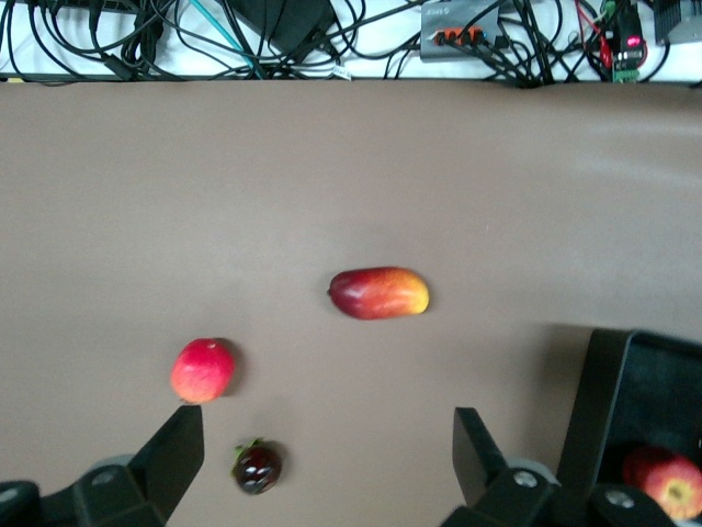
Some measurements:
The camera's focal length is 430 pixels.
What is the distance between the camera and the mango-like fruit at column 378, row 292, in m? Roughly 0.505 m.
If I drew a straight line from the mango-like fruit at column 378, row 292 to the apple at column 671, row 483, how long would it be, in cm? Roughly 37.1 cm.
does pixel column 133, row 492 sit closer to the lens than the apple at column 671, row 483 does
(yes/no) Yes.
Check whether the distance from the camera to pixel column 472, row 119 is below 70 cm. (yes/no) Yes.
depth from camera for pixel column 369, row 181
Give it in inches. Roughly 22.2 in.
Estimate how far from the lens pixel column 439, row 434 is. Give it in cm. Roughly 54.8 cm.
